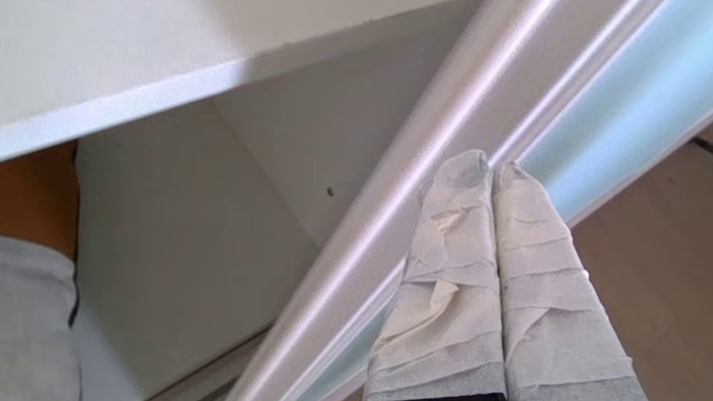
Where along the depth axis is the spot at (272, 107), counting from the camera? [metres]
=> Maybe 0.736 metres.
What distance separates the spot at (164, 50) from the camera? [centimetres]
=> 26.9 centimetres from the camera.
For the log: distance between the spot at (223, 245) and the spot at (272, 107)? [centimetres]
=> They're about 17.4 centimetres apart.
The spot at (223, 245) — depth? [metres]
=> About 0.786 metres.
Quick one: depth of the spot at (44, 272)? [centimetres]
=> Looks like 58.1 centimetres.
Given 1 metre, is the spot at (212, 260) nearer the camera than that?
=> Yes
